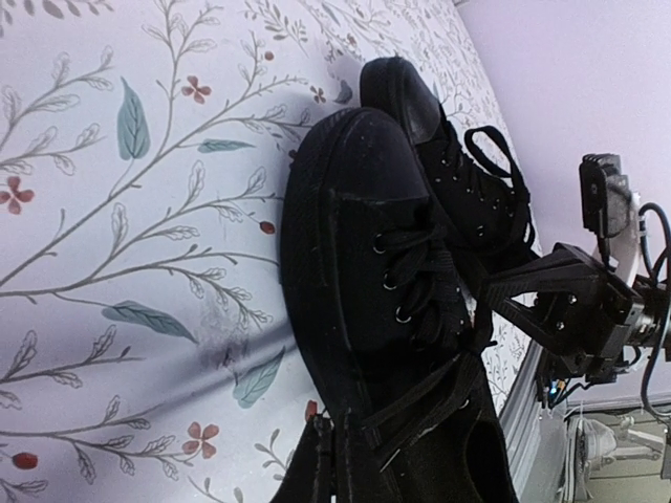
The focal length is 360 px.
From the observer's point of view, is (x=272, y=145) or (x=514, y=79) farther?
(x=514, y=79)

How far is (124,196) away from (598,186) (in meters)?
0.26

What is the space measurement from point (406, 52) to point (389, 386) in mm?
318

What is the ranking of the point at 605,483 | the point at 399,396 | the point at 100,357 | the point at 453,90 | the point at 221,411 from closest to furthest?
the point at 100,357 < the point at 221,411 < the point at 399,396 < the point at 453,90 < the point at 605,483

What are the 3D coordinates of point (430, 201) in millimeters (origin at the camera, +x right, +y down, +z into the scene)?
(49, -23, 175)

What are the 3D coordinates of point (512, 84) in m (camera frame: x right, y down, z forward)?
(0.387, -0.350, 0.651)

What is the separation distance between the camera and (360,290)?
5.51 inches

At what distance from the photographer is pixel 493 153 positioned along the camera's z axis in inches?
19.35

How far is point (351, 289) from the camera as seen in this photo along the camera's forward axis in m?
0.14

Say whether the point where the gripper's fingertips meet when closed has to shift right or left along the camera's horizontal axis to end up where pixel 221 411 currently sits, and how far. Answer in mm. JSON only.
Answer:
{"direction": "left", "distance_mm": 41}

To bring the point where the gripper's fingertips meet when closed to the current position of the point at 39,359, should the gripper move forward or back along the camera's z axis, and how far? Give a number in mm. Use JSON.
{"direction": "back", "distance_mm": 17}

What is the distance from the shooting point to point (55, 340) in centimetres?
8.2

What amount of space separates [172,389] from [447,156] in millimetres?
193

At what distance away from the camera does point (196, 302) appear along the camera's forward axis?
0.12 m

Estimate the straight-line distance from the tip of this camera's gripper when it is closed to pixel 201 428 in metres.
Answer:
0.05

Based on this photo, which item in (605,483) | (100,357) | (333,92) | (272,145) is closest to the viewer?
(100,357)

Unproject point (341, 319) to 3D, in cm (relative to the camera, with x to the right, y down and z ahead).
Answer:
(0.3, 2.8, 13.5)

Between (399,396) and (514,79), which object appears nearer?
(399,396)

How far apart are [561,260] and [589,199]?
48mm

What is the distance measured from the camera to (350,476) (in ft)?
0.21

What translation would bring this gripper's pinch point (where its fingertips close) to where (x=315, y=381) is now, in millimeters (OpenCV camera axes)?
(-8, 7, 55)

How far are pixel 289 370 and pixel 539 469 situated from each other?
1.865 ft

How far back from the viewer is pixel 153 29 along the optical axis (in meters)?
0.12

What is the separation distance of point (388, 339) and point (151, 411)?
0.10 metres

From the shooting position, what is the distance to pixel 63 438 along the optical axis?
75 mm

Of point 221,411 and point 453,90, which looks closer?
point 221,411

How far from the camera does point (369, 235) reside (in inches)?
5.67
